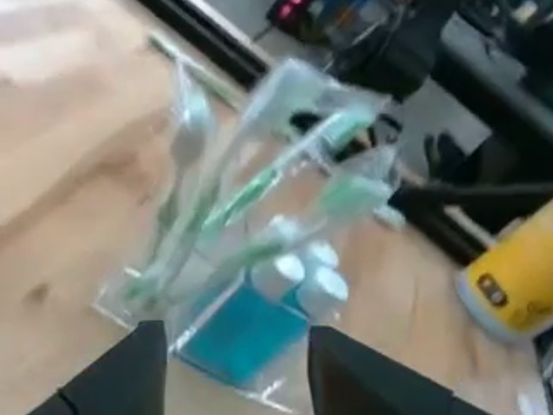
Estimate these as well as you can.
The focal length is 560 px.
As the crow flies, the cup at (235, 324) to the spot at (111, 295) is 7.1 centimetres.
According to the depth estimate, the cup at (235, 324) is 29.8 centimetres from the camera.
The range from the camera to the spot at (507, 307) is 56.4 centimetres.
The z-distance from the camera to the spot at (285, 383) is 33.4 centimetres.
